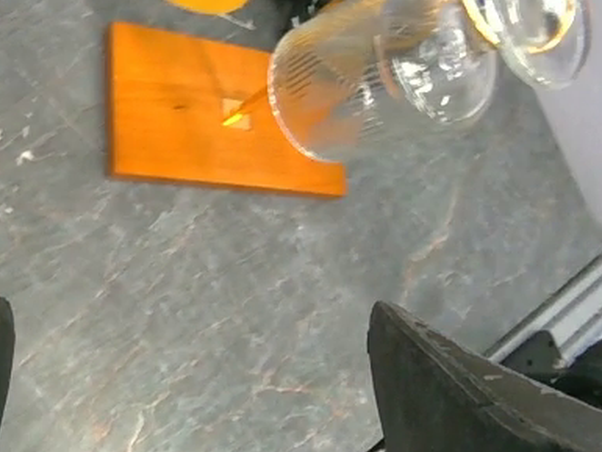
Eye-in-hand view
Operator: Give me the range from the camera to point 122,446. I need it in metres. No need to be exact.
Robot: Its depth is about 0.46 m.
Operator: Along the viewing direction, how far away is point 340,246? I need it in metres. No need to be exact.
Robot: Looks like 0.61 m.
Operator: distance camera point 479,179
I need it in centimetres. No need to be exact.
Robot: 73 cm from the camera.
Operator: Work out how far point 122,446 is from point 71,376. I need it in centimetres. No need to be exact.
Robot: 6 cm
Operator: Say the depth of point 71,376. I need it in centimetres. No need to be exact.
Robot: Maybe 44 cm.
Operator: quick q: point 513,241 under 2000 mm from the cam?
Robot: Yes
